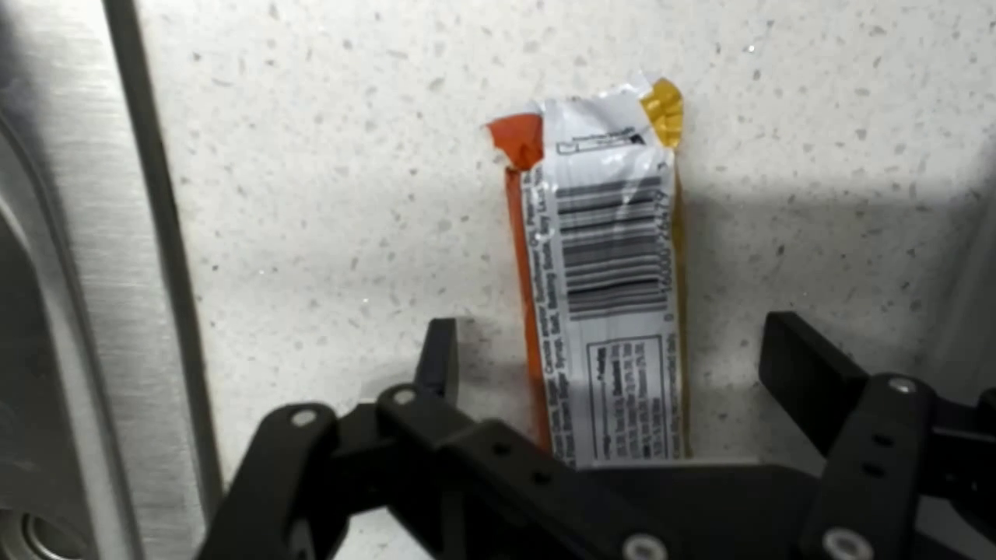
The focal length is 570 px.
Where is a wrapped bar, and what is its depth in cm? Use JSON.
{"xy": [611, 296], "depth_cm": 13.3}
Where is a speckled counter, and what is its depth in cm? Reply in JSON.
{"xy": [334, 217], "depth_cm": 15.8}
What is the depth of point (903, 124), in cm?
14.5
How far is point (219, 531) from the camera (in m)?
0.080
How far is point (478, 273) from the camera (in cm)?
16.0
